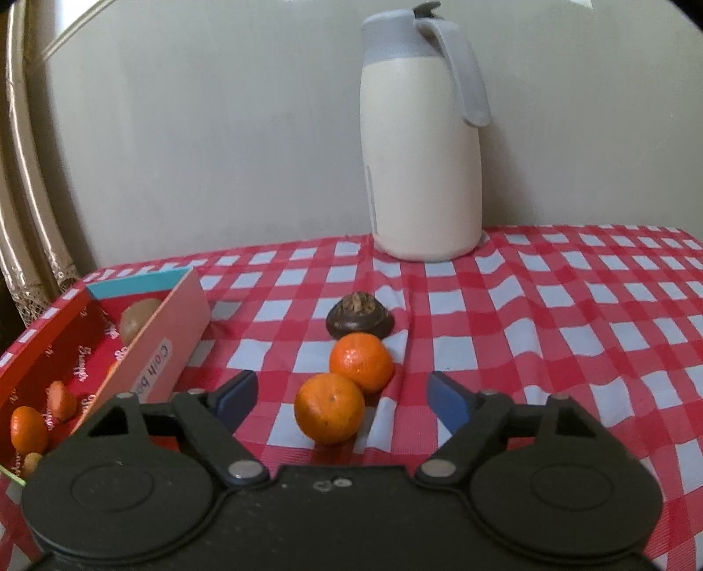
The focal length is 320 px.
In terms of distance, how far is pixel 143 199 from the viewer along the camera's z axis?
47.2 centimetres

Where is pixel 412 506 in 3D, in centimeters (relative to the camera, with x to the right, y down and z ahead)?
(1.2, 3.6, 4.7)

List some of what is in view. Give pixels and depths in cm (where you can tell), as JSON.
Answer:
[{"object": "grey lid", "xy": [395, 39], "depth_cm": 22.0}, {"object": "brown kiwi", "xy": [137, 321]}, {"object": "red box", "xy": [48, 325]}, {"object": "dark brown fruit", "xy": [359, 317], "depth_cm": 22.6}]

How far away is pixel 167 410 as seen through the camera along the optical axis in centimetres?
7.9

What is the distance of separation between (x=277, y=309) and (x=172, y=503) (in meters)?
0.254

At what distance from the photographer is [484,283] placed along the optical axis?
277 millimetres

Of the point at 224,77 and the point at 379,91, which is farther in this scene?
the point at 224,77

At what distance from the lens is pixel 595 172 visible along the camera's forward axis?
33.9 cm

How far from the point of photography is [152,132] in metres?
0.408

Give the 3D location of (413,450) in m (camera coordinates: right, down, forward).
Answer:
(0.037, 0.079, 0.155)

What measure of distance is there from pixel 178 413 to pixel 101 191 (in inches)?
24.47

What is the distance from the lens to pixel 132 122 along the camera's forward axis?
400mm

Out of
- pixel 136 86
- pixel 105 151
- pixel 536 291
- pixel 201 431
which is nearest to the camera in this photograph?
pixel 201 431

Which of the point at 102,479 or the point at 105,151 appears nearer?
the point at 102,479

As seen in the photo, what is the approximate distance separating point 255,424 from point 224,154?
38.7 centimetres

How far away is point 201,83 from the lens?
0.362 meters

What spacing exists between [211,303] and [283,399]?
0.166m

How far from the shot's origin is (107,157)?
1.430ft
